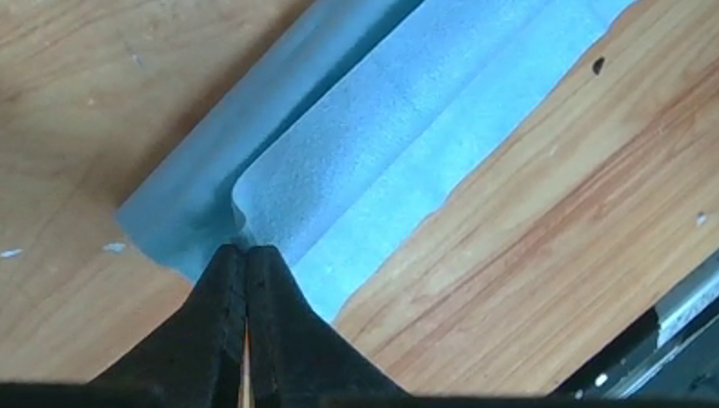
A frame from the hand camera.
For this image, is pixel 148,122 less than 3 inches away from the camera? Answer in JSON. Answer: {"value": false}
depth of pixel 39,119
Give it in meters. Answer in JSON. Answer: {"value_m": 0.139}
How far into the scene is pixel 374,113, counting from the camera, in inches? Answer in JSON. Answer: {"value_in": 6.5}
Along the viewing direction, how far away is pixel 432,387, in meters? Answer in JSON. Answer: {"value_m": 0.234}
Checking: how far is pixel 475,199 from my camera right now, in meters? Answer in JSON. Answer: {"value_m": 0.208}
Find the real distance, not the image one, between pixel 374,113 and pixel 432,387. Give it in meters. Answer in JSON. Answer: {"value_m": 0.101}
